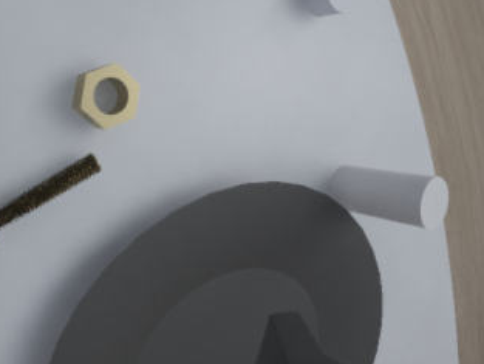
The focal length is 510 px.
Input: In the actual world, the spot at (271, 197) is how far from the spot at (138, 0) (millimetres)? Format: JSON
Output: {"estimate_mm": 120}
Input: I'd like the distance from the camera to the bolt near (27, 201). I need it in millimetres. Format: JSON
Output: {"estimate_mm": 200}
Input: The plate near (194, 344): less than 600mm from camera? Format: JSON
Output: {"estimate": true}
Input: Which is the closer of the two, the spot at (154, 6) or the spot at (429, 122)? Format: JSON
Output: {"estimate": "spot at (154, 6)"}
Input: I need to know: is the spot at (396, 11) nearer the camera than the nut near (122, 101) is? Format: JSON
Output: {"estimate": false}
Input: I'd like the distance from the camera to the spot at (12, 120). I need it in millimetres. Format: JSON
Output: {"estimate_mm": 202}
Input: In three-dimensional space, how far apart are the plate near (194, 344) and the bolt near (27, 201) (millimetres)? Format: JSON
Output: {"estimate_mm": 123}
